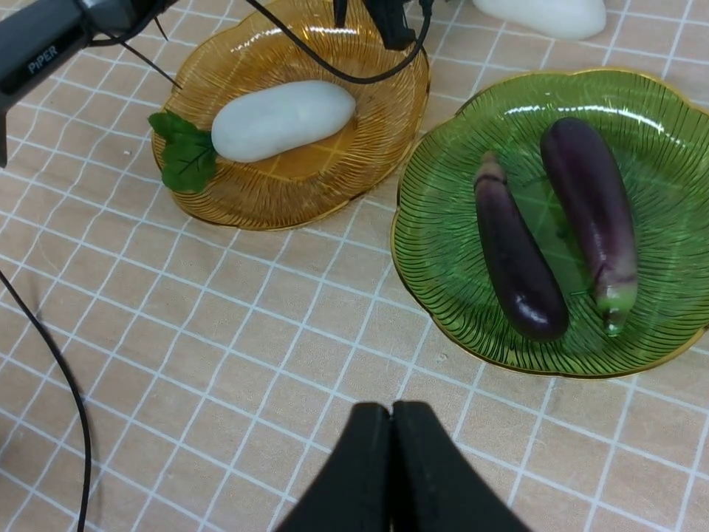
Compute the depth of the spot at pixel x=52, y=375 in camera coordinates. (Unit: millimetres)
570
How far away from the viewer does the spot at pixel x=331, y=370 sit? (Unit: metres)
0.504
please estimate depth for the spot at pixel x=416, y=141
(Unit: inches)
22.2
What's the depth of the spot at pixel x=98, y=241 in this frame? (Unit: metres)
0.621
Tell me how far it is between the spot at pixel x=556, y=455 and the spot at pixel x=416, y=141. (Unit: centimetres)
27.5
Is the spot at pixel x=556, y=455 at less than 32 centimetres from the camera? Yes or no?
No
